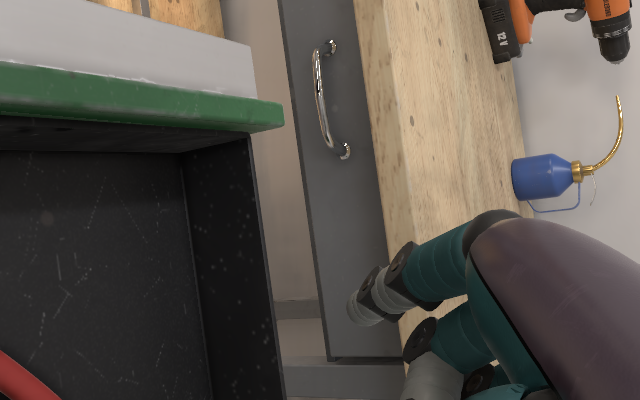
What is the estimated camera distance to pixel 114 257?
356mm

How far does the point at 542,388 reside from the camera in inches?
3.98

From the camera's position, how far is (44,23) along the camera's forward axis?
24.5 centimetres

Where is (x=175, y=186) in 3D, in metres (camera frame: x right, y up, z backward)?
(-0.097, 0.009, -0.408)

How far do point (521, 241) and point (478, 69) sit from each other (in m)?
0.90

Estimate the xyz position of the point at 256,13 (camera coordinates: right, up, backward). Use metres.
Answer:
(-0.157, 0.462, -1.513)

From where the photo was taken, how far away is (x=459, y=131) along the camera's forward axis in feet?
2.74

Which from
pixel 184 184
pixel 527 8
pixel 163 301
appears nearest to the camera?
pixel 163 301

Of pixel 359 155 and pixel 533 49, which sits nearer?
pixel 359 155

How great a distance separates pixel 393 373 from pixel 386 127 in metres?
0.30

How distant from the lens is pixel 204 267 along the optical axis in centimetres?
41.0

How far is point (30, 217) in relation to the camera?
31.3cm

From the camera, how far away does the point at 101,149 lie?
34.9 centimetres

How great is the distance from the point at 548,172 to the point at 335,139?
47.2 centimetres

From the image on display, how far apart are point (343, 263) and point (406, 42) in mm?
275

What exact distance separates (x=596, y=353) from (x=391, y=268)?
0.10 m

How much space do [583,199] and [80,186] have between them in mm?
1047

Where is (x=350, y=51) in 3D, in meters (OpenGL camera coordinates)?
(0.037, 0.179, -0.738)

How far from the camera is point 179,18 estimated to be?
1.36 meters

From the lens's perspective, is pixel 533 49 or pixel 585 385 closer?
pixel 585 385

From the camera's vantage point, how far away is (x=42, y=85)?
0.24m

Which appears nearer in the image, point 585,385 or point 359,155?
point 585,385

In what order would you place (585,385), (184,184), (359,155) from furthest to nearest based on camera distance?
(359,155)
(184,184)
(585,385)
